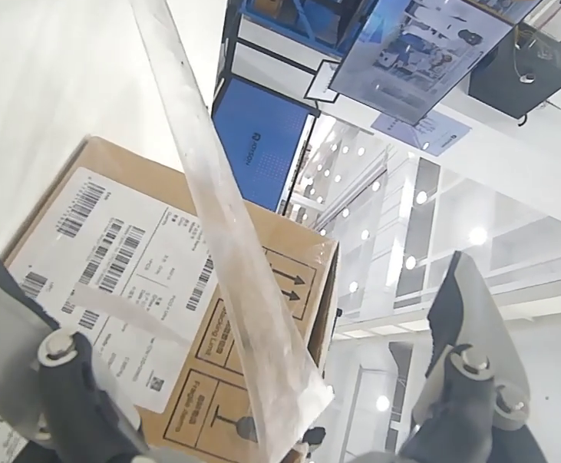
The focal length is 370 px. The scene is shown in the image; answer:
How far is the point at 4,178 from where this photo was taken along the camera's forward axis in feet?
0.499

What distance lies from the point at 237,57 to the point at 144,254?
3.941 meters

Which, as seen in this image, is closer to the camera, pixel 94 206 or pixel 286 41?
pixel 94 206

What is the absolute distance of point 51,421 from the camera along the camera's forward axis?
0.069 metres

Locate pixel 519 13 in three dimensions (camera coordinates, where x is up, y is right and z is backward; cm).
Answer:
(129.6, 141.9, -215.1)

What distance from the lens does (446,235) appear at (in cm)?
535.9

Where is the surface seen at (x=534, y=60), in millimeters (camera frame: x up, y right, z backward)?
(1437, 2133, -3048)

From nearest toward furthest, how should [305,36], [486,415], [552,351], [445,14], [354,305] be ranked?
[486,415] < [445,14] < [305,36] < [552,351] < [354,305]

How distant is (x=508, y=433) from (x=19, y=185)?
0.203 meters

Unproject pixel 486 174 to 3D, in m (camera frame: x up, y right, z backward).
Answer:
(0.627, 2.270, -4.059)

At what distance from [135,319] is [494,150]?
4283 millimetres

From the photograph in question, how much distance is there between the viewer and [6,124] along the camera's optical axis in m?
0.141

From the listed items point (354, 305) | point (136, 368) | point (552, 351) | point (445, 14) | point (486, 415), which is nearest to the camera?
point (486, 415)

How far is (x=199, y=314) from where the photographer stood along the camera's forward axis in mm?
190

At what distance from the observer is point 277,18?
3212 mm

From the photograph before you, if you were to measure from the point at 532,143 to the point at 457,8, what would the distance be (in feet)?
6.389

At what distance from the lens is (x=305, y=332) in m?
0.203

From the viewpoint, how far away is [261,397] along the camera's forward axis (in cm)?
15.9

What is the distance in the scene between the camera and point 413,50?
252.3 cm

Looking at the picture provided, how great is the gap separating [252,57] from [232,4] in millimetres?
833

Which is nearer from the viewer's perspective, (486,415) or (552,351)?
(486,415)

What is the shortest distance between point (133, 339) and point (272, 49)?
12.256 feet

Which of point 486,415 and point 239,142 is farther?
point 239,142
